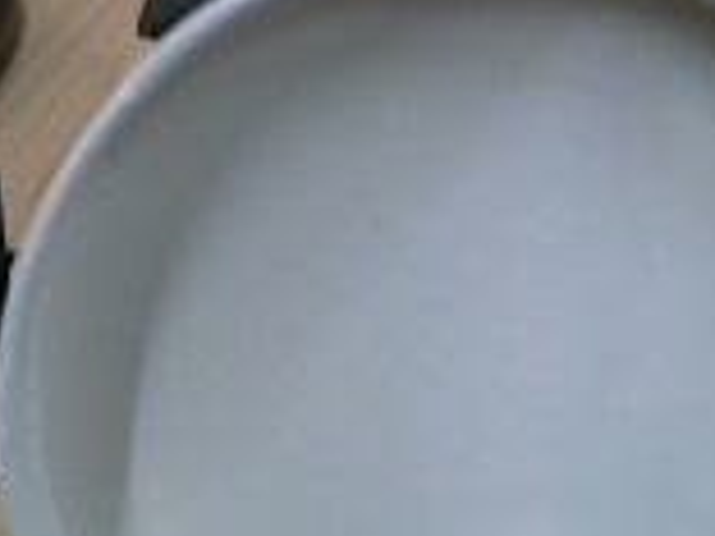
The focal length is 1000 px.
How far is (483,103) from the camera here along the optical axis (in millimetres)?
76

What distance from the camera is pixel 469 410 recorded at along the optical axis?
0.081 meters

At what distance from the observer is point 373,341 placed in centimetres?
8.0

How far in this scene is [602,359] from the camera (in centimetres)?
8.0

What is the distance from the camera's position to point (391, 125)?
76 mm

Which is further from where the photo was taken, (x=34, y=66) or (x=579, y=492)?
(x=34, y=66)

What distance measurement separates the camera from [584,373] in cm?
8.0

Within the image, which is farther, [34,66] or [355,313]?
[34,66]

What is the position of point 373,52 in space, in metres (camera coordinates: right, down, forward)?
(0.001, -0.016, 0.074)

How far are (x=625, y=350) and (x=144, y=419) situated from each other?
0.039m

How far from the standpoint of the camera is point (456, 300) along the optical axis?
0.079 metres

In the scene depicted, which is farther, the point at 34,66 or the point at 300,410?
the point at 34,66

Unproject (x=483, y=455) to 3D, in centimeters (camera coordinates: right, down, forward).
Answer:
(1.0, 1.5, 8.1)

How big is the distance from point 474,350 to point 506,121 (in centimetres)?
1.8

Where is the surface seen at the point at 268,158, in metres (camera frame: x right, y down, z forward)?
(-0.007, -0.009, 0.076)

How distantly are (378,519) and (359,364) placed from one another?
0.013m

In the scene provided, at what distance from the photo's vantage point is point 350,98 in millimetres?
75

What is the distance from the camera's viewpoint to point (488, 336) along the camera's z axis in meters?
0.080

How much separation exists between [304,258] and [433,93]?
0.64 inches
